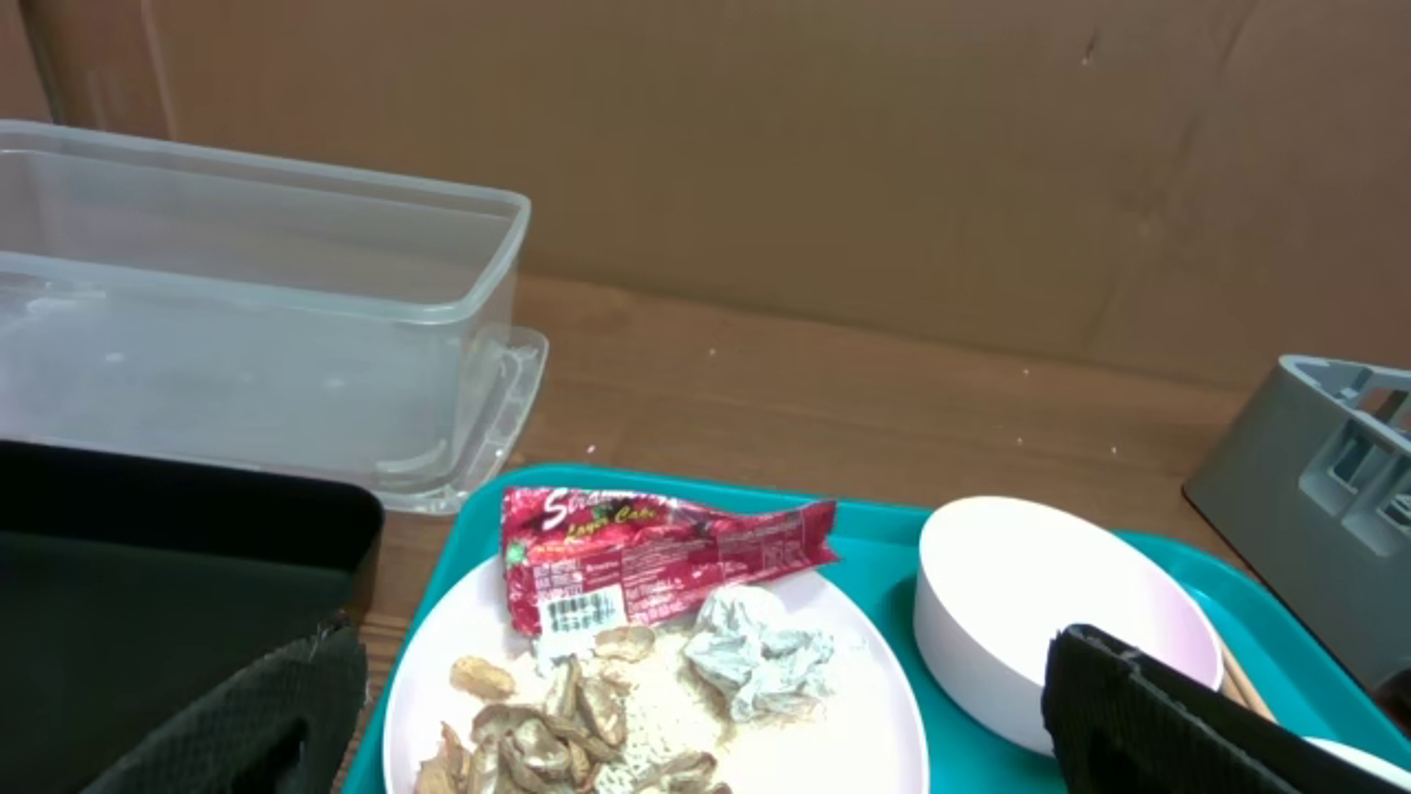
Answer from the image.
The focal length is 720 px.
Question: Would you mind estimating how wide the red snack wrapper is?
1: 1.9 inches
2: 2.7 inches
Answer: 1

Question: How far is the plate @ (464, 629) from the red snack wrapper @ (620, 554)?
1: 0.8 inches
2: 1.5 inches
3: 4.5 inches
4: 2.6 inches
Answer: 4

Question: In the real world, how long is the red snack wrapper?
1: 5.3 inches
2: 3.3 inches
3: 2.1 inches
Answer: 1

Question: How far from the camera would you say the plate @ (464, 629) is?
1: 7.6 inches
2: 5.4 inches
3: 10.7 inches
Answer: 3

